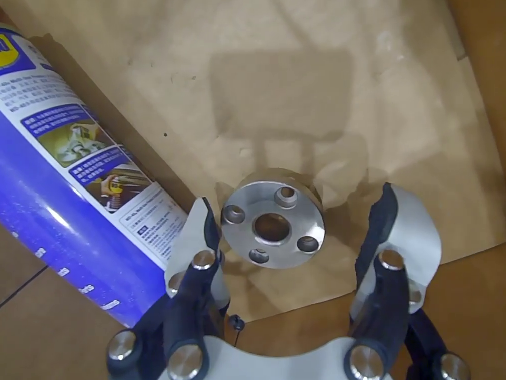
How wide is the round metal flange at (272, 227) where the fingers would close on it (inches)? A rough figure will do. 2 inches
Could you estimate how far the spray can at (49, 169) is from the camera (inches)? A rough figure will do. 4 inches
Distance of the round metal flange at (272, 227) relative to the spray can at (49, 169) (inches)? A rough figure will do. 4 inches
